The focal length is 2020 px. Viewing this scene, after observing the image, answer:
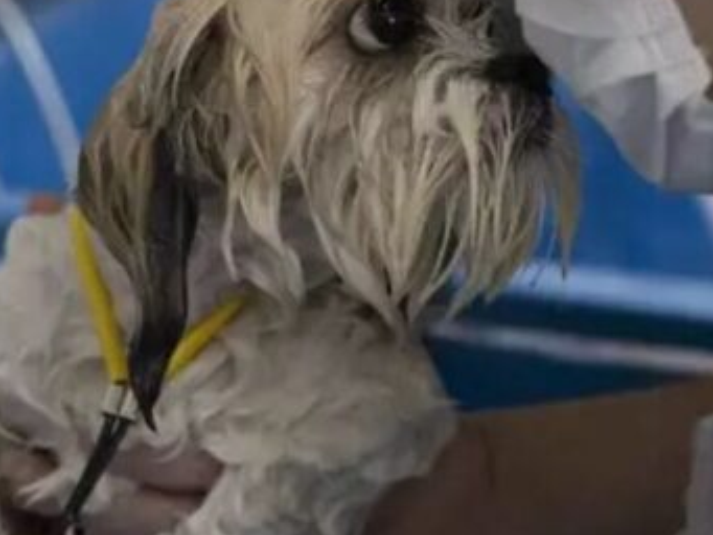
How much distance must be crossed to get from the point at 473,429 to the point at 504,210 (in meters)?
0.19

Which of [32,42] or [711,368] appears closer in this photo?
[711,368]

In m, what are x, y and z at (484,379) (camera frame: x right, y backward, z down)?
(0.08, -1.20, 0.07)

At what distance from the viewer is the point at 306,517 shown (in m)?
0.95

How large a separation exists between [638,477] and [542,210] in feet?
0.64

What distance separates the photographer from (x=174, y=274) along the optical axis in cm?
89

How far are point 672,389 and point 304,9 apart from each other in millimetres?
335

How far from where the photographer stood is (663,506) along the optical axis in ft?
3.46

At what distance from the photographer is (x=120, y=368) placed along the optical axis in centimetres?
92

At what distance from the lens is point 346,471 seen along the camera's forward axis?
95 cm

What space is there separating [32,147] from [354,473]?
89 cm

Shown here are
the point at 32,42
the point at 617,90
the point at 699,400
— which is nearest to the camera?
the point at 617,90

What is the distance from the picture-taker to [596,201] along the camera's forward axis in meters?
1.75

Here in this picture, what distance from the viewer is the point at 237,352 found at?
0.94 m

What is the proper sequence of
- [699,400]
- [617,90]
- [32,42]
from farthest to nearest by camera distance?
[32,42] > [699,400] > [617,90]

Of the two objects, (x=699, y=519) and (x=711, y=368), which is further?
(x=711, y=368)

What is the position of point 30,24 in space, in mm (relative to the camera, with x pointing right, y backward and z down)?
(-309, -1898, -231)

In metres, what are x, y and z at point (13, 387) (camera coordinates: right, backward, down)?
(-0.16, -0.96, 0.06)

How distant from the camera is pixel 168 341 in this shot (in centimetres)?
90

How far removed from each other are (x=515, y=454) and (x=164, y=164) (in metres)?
0.28

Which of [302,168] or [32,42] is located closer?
[302,168]

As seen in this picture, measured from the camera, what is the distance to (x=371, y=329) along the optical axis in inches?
37.9

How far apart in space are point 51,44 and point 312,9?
1.05m
